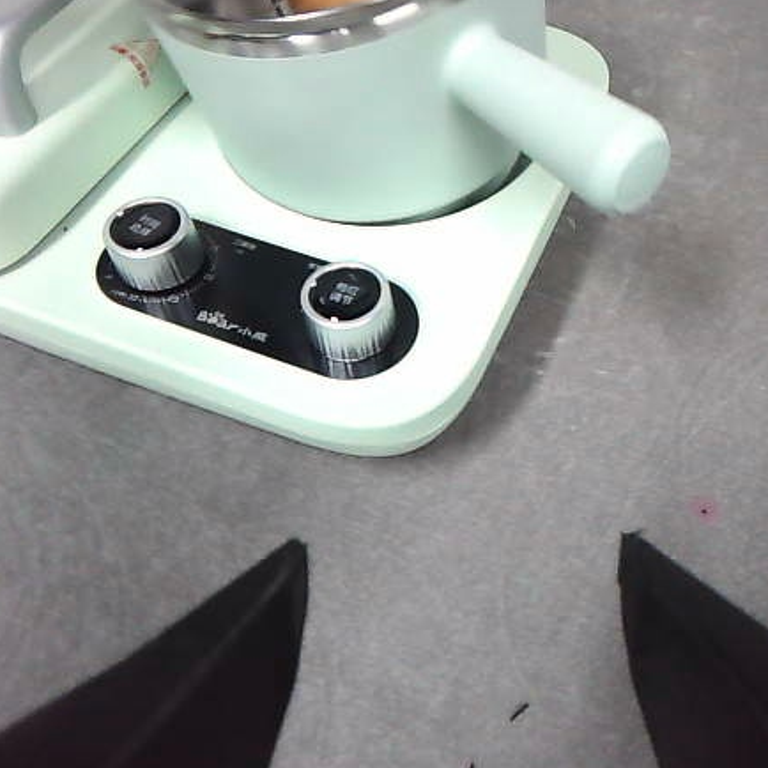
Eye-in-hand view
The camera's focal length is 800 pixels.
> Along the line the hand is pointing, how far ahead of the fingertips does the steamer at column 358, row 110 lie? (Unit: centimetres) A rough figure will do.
20
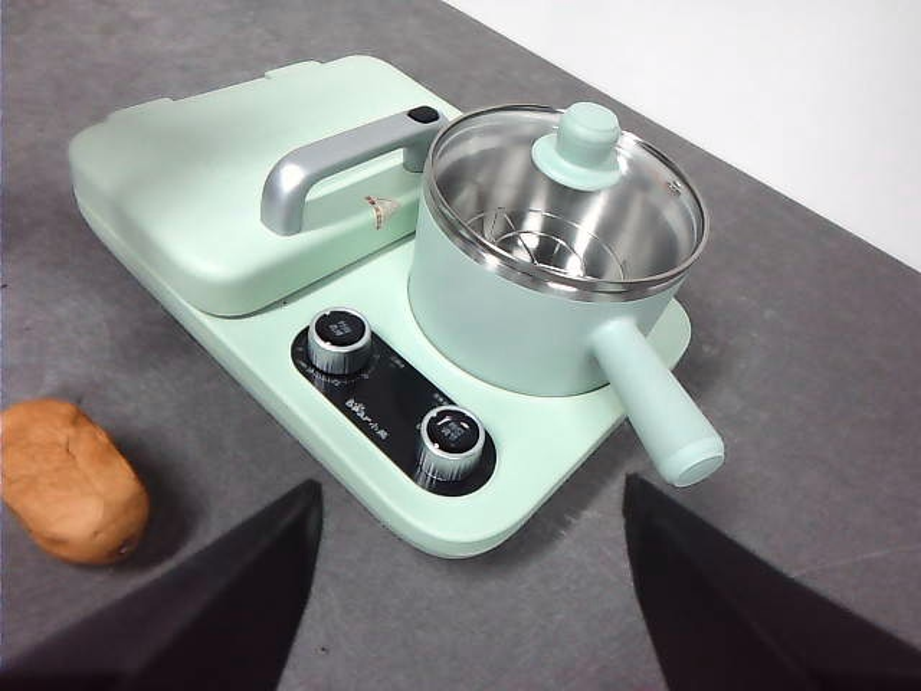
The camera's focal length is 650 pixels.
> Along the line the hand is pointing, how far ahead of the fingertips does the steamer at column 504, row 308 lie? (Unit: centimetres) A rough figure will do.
21
